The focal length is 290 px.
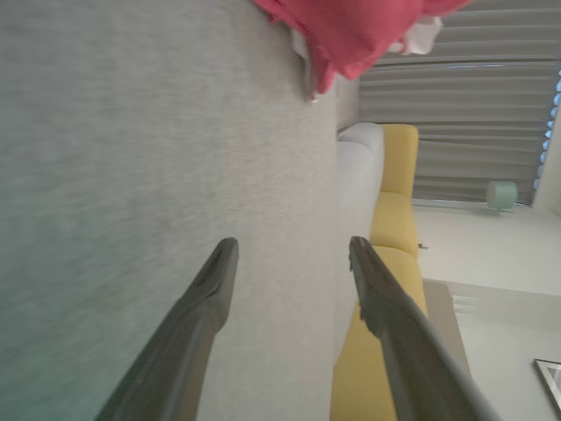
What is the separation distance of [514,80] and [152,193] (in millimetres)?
4005

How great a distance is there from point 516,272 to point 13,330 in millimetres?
2578

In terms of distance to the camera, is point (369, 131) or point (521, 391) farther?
point (369, 131)

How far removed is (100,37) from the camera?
0.268 feet

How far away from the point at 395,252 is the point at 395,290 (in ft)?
5.72

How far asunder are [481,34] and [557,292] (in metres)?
2.66

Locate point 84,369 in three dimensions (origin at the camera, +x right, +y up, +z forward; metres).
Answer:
(-0.060, -0.049, 0.086)

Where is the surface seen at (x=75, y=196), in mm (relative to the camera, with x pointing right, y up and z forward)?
(-56, 4, 80)

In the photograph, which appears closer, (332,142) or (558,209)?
(332,142)

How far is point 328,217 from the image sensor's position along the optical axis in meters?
0.33

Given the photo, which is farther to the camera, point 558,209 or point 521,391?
point 558,209

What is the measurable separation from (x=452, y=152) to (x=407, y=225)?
1.91 metres

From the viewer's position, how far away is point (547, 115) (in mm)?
2890

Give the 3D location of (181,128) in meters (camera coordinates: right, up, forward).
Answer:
(-0.037, 0.031, 0.111)

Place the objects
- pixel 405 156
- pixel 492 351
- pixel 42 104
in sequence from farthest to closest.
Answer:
pixel 405 156
pixel 492 351
pixel 42 104

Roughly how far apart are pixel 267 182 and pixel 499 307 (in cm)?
228.1

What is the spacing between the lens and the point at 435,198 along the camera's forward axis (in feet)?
11.64

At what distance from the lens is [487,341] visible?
169.5cm

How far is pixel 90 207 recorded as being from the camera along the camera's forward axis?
0.08 meters

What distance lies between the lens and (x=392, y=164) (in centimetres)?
274.4

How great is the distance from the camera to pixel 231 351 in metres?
0.15

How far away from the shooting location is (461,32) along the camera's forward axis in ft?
9.62

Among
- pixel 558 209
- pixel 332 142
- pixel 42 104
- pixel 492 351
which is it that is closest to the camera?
pixel 42 104
